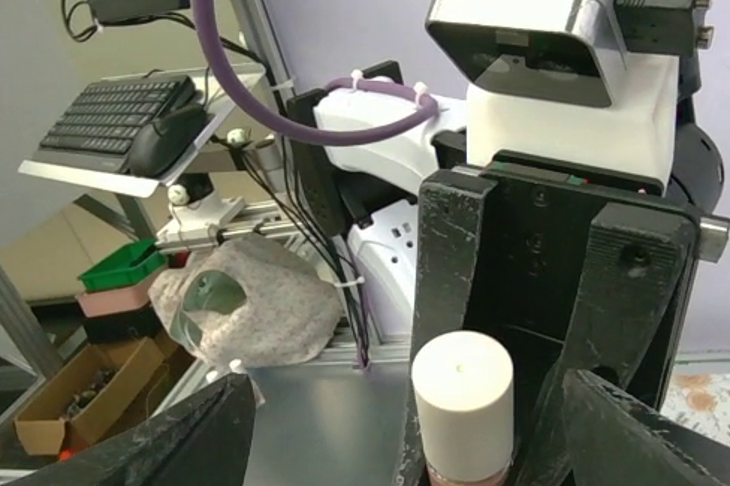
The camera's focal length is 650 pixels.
A grasp on the white cap requires a jaw opening of about 2.1 centimeters.
At full length, the white cap measures close to 3.8 centimeters.
